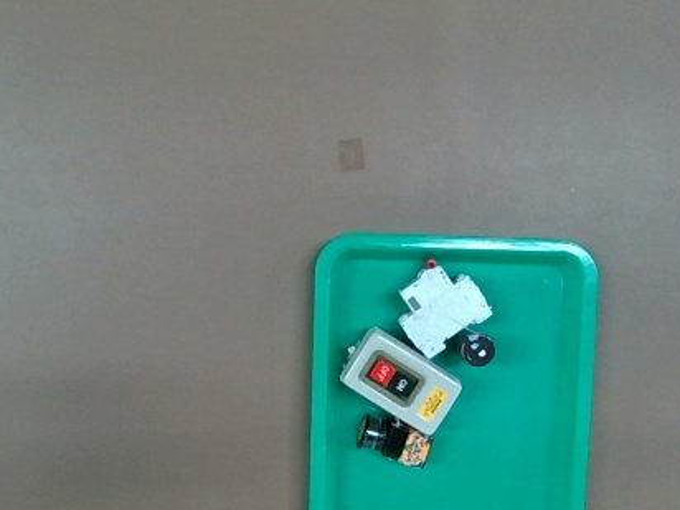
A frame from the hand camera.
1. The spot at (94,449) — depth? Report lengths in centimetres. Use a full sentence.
The estimated depth of the spot at (94,449) from the camera is 60.8 cm.
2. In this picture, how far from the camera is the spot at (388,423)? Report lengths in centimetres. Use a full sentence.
Looking through the camera, the spot at (388,423) is about 58.6 cm away.
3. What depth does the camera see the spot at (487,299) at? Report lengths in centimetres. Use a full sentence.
The depth of the spot at (487,299) is 61.7 cm.
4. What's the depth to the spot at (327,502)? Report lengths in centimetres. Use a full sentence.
The spot at (327,502) sits 58.9 cm from the camera.
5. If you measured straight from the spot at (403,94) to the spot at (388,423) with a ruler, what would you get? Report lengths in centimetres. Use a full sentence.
The segment joining the spot at (403,94) and the spot at (388,423) has a length of 30.9 cm.
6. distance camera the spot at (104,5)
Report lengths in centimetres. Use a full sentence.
Looking through the camera, the spot at (104,5) is about 61.1 cm away.
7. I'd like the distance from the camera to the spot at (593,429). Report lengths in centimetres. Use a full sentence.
From the viewpoint of this photo, the spot at (593,429) is 62.2 cm away.
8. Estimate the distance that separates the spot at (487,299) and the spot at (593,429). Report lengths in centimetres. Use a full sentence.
The distance of the spot at (487,299) from the spot at (593,429) is about 17.0 cm.
